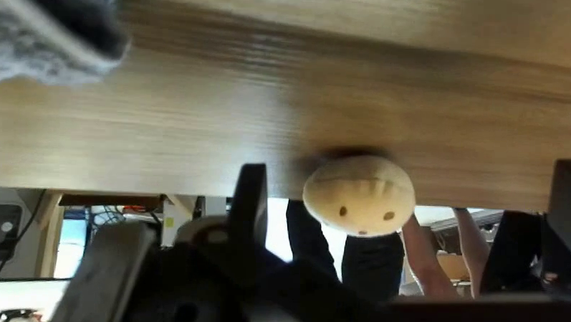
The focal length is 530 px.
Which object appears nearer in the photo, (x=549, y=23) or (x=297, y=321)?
(x=297, y=321)

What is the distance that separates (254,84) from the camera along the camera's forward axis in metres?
0.176

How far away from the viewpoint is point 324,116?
198 millimetres

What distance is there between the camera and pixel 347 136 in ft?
0.707

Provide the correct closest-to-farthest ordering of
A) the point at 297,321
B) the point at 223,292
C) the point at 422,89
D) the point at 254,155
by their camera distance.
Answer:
the point at 297,321, the point at 223,292, the point at 422,89, the point at 254,155

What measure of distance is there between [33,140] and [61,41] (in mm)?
119

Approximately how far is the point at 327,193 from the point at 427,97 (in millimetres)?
62

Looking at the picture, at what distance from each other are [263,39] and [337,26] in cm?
2.2

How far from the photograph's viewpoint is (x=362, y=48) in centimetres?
15.7

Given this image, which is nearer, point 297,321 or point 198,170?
point 297,321

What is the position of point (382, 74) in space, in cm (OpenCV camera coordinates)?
(3.2, -2.9, 17.2)

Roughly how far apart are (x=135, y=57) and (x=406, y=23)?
0.267 feet

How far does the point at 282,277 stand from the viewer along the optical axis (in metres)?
0.094

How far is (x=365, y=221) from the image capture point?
0.729 feet

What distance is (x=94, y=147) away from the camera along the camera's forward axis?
217mm

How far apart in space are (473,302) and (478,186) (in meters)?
0.197

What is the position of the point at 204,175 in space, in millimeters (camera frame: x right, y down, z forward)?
(-38, 6, 250)

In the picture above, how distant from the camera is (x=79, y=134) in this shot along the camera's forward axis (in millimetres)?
206

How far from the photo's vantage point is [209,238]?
0.115 meters

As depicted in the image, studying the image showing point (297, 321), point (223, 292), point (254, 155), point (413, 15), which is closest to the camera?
point (297, 321)

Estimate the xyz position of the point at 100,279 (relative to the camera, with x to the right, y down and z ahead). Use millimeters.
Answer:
(-34, 22, 102)

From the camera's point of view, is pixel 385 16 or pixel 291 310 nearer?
pixel 291 310
